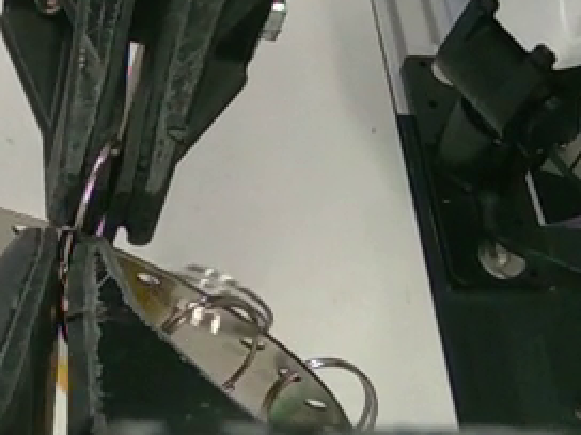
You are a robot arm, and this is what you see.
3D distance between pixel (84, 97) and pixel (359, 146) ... 0.545 m
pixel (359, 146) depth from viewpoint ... 0.688 m
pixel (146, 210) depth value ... 0.152 m
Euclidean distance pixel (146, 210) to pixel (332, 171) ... 0.522 m
